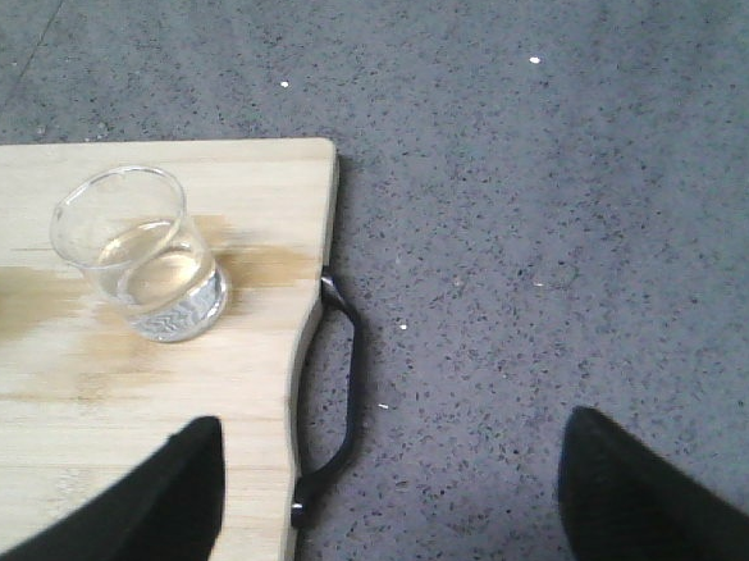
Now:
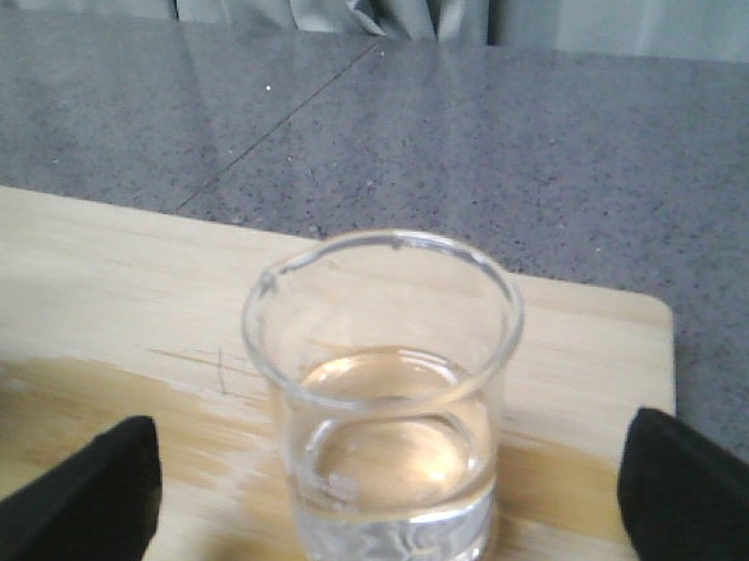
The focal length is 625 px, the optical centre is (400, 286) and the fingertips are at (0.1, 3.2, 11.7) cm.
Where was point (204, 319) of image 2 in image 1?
[40, 221]
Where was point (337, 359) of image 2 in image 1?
[111, 242]
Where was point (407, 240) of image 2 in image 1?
[119, 172]
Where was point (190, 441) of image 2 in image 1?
[57, 295]
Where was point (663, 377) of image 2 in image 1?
[325, 191]
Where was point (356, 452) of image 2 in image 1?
[147, 280]
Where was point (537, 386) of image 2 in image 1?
[253, 215]
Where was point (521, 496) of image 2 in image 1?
[243, 277]
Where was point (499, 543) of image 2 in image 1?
[233, 302]
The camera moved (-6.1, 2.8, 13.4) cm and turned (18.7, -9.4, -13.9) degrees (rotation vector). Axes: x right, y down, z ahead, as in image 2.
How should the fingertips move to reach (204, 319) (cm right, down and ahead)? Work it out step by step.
Same point in image 1: (40, 221)
Lens distortion: small, but there's too little parallax to triangulate reliably
Depth ≈ 20.6 cm
Right of the camera = (x - centre x) · depth / focal length = (204 - 400) · 20.6 / 625 = -6.5 cm
Down from the camera = (y - centre y) · depth / focal length = (319 - 286) · 20.6 / 625 = 1.1 cm
From the fingertips = (right, down, depth) - fingertips = (-6.5, 1.1, 20.6) - (0.1, 3.2, 11.7) = (-6.6, -2.1, 8.9) cm
Would the fingertips close on that exact spot? no
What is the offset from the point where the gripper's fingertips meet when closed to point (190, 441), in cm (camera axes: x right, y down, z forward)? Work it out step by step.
Same point in image 1: (57, 295)
Lens distortion: small, but there's too little parallax to triangulate reliably
Depth ≈ 16.4 cm
Right of the camera = (x - centre x) · depth / focal length = (190 - 400) · 16.4 / 625 = -5.5 cm
Down from the camera = (y - centre y) · depth / focal length = (441 - 286) · 16.4 / 625 = 4.1 cm
From the fingertips = (right, down, depth) - fingertips = (-5.5, 4.1, 16.4) - (0.1, 3.2, 11.7) = (-5.6, 0.9, 4.7) cm
Would the fingertips close on that exact spot? no
